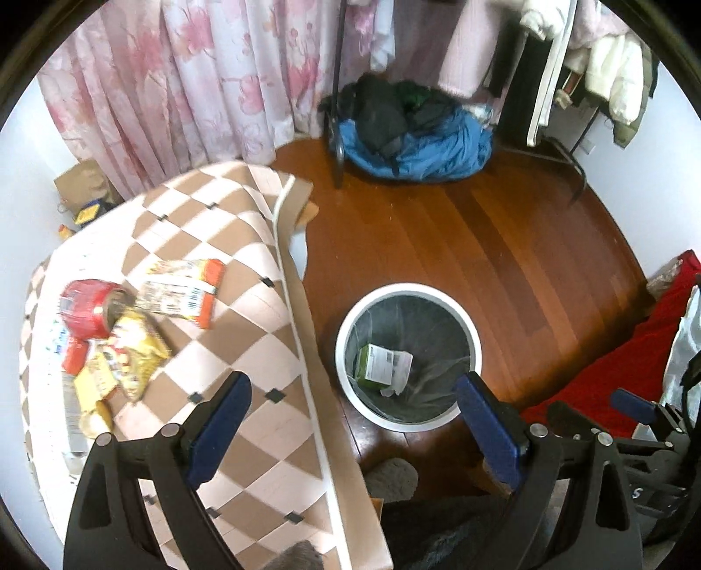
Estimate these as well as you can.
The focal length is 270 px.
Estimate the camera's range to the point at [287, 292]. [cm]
About 31.5 centimeters.
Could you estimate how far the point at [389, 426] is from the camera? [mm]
About 368 millimeters.
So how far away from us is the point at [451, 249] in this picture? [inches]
About 32.9 inches.
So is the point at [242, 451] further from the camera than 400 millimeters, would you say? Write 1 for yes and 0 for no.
0
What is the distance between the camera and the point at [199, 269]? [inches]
About 9.8 inches.
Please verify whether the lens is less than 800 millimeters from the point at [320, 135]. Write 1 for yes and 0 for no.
0
